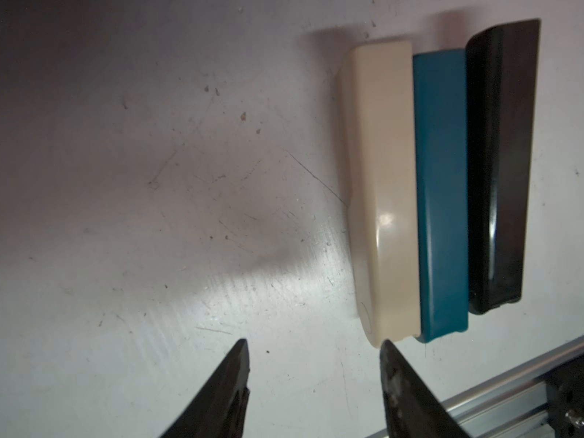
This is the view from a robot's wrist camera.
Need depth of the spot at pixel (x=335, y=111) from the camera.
0.127 metres
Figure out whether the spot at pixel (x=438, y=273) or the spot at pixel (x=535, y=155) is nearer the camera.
the spot at pixel (x=438, y=273)
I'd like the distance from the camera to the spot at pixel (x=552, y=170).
0.147 metres
